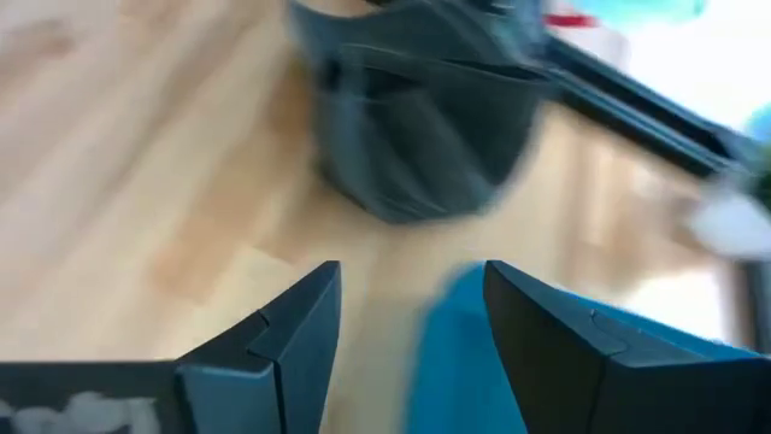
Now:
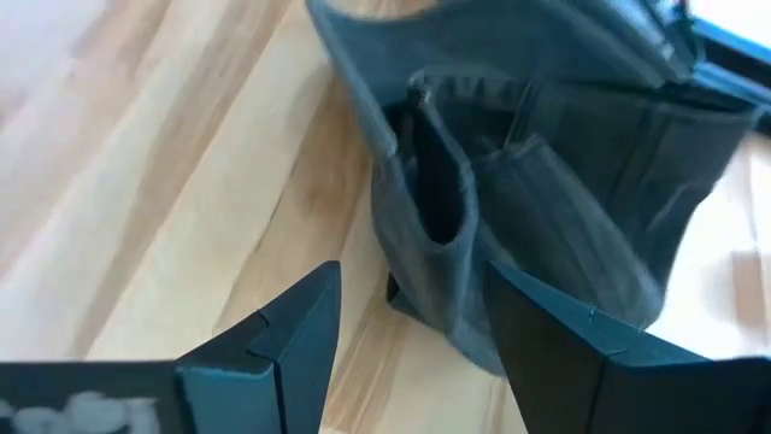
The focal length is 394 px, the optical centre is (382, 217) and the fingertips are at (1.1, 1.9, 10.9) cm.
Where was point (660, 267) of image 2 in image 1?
[499, 170]
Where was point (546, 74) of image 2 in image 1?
[435, 56]
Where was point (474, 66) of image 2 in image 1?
[389, 48]
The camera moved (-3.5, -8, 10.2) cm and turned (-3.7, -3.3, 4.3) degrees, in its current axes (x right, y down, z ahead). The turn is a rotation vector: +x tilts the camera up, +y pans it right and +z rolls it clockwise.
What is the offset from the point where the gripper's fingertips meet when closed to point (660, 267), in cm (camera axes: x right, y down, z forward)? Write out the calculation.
Match in image 1: (499, 170)
Lens distortion: small
Corrected for the turn = (499, 170) rotated by (3.7, 3.3, -4.3) degrees = (521, 133)
Disparity in x = 521 - 660 = -139 px
Pixels from centre = 521 - 382 = 139 px
Depth = (focal length * move right - pixels from centre * move ahead) / disparity = (394 * (-3.5) - 139 * 10.2) / (-139) = (-1379 - 1417.8) / (-139) = -2796.8 / (-139) = 20.1 cm
Right of the camera: about 14.4 cm
Down from the camera: about 2.5 cm
From the fingertips = (right, down, depth) - fingertips = (14.4, 2.5, 20.1) - (1.1, 1.9, 10.9) = (13.3, 0.6, 9.2) cm
Would closing now pinch that exact spot? no
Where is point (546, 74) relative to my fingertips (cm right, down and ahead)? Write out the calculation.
Match in image 1: (435, 56)
Lens distortion: small
Corrected for the turn = (435, 56) rotated by (3.7, 3.3, -4.3) degrees = (446, 19)
Disparity in x = 446 - 546 = -100 px
Pixels from centre = 446 - 382 = 64 px
Depth = (focal length * move right - pixels from centre * move ahead) / disparity = (394 * (-3.5) - 64 * 10.2) / (-100) = (-1379 - 652.8) / (-100) = -2031.8 / (-100) = 20.3 cm
Right of the camera = (x - centre x) * depth / focal length = (546 - 382) * 20.3 / 394 = 8.4 cm
Down from the camera = (y - centre y) * depth / focal length = (74 - 217) * 20.3 / 394 = -7.4 cm
From the fingertips = (right, down, depth) - fingertips = (8.4, -7.4, 20.3) - (1.1, 1.9, 10.9) = (7.3, -9.3, 9.4) cm
Would closing now pinch that exact spot? no
